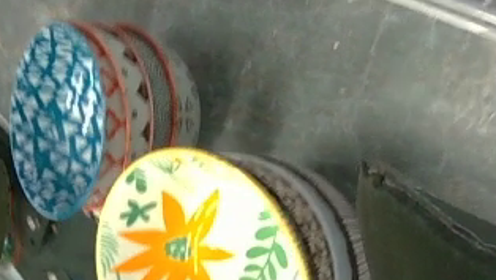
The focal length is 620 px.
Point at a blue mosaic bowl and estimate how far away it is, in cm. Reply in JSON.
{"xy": [59, 109], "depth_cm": 42.2}
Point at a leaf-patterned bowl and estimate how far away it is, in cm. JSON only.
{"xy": [204, 277], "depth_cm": 32.1}
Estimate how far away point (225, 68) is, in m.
0.409
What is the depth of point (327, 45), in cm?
35.4
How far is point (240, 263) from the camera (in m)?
0.308
